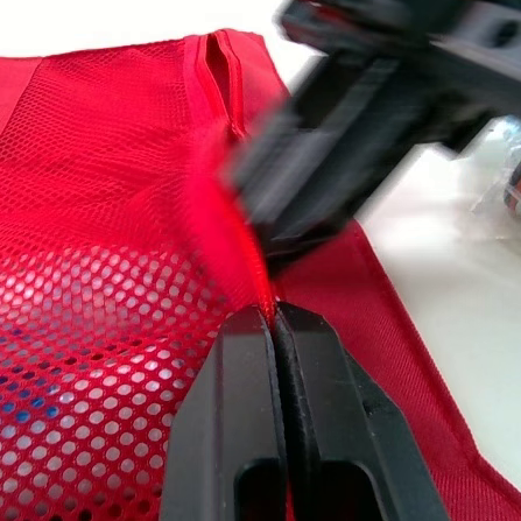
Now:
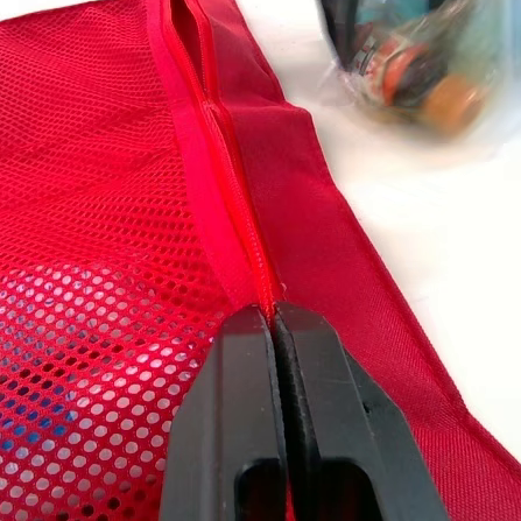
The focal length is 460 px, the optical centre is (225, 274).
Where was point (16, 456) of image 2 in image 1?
moved
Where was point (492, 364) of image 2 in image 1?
out of view
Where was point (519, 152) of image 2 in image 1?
out of view
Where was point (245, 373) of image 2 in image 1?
on the gripper
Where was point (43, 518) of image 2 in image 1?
on the gripper
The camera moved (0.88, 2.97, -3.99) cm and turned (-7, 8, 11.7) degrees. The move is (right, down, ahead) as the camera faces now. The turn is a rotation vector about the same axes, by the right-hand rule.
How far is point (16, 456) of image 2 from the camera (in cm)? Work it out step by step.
Match in image 1: it moved, so can't triangulate
Depth ≈ 9.8 cm
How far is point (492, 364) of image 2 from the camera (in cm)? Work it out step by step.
Match in image 1: out of view, so can't triangulate
Depth ≈ 11.9 cm
